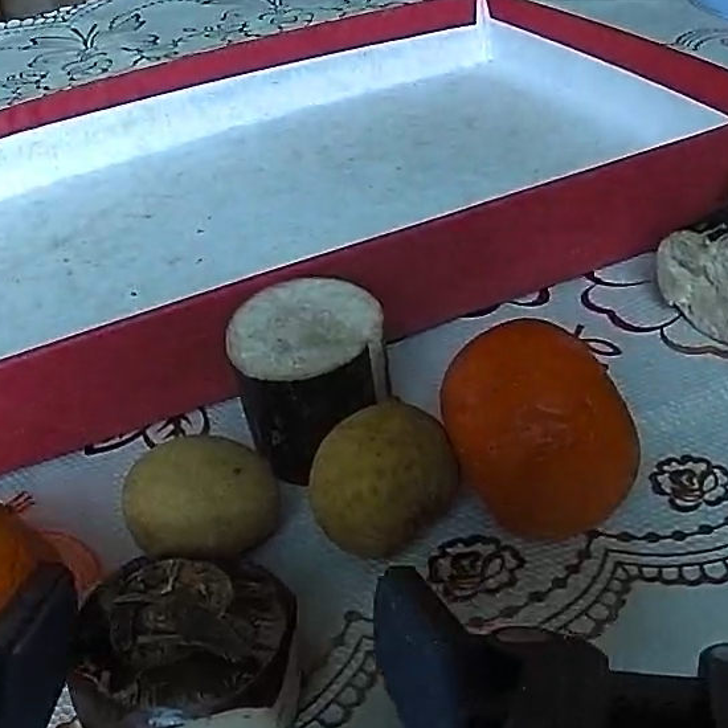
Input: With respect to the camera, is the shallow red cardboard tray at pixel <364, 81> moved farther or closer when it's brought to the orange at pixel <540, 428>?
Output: Closer
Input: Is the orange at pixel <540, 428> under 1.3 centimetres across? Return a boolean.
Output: False
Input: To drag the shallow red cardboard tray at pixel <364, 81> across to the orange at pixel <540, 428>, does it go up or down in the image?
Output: Down
